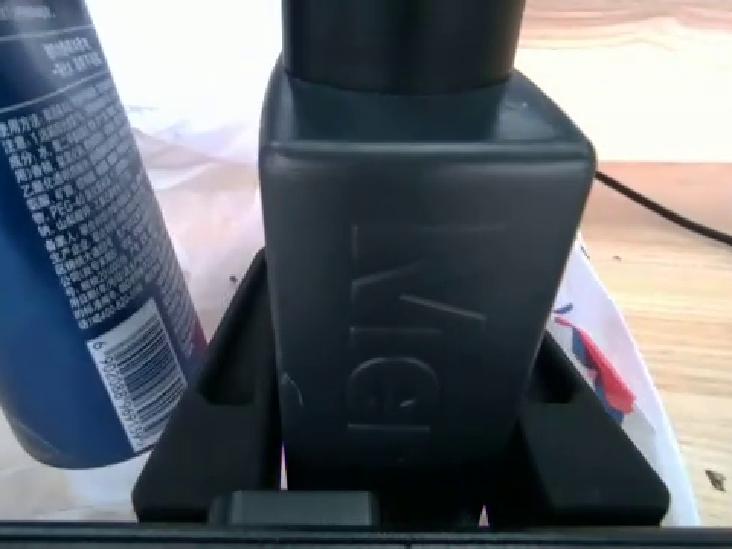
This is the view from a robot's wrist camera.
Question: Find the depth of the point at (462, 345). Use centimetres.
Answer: 7 cm, roughly.

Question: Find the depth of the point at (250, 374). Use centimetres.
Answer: 9 cm, roughly.

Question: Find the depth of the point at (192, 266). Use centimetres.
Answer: 22 cm, roughly.

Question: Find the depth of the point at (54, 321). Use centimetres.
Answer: 11 cm, roughly.

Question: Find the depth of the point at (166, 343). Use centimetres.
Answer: 14 cm, roughly.

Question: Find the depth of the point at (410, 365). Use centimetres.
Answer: 7 cm, roughly.

